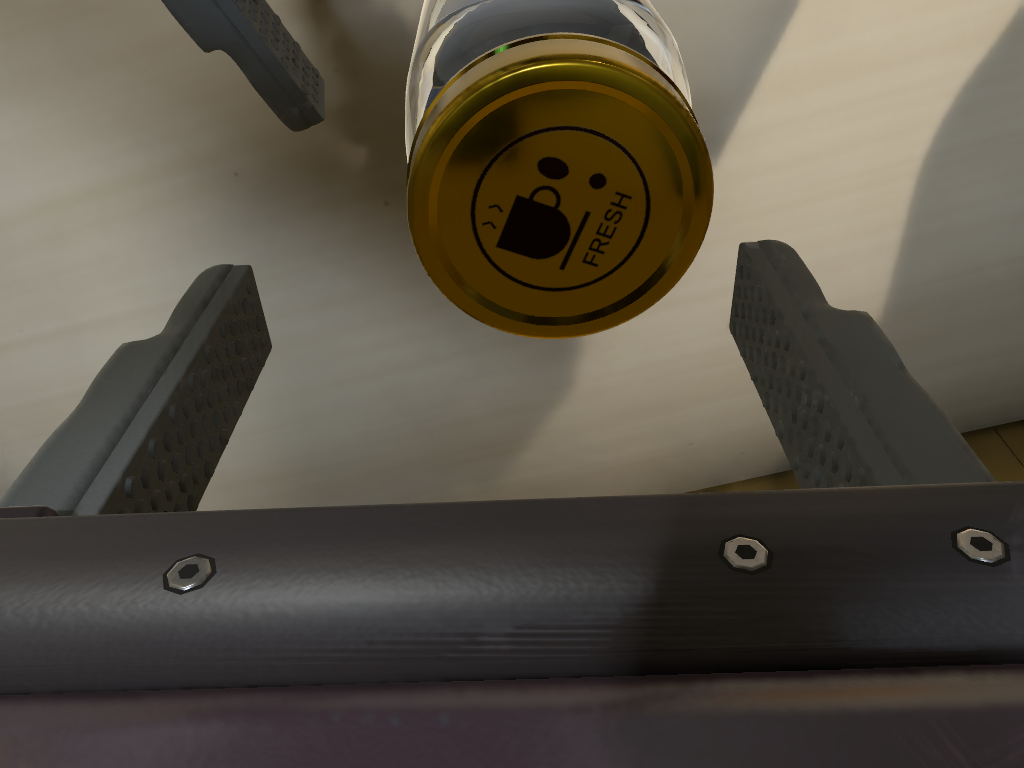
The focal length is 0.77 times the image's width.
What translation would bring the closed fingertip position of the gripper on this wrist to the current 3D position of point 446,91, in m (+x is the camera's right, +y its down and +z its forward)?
(-0.011, -0.047, 0.013)

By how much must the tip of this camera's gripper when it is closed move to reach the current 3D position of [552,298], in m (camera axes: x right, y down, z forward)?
(0.013, -0.003, 0.035)

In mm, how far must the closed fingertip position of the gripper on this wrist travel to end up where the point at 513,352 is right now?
210

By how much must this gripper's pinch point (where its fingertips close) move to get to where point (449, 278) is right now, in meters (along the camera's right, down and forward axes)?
(-0.012, -0.008, 0.029)

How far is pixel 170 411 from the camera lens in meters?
0.120

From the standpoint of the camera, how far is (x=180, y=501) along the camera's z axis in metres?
0.123

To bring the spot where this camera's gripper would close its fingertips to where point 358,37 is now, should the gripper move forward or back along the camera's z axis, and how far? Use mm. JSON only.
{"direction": "forward", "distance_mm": 122}

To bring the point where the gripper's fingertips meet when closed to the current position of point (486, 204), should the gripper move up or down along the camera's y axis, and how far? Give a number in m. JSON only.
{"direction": "up", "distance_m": 0.023}

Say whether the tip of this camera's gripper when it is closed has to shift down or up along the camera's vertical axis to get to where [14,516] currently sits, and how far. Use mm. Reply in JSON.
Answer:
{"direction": "down", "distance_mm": 34}

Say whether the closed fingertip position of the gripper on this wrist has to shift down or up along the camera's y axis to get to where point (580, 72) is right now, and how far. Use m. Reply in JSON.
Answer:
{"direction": "up", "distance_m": 0.046}

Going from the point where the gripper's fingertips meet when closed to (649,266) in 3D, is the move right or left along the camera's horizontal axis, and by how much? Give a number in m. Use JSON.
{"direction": "right", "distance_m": 0.037}

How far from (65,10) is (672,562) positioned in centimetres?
30.3

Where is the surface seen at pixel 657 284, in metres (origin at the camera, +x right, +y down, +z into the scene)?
(0.036, -0.024, 0.195)

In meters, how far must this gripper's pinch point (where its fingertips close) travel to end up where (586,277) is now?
0.039

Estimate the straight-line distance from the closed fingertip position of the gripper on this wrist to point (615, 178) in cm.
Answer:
4.2

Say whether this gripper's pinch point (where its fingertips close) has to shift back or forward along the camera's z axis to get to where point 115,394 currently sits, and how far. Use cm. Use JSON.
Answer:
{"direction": "back", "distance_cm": 4.2}

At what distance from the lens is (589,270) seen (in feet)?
0.634

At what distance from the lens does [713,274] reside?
13.81 inches

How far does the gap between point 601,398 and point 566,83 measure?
0.789ft
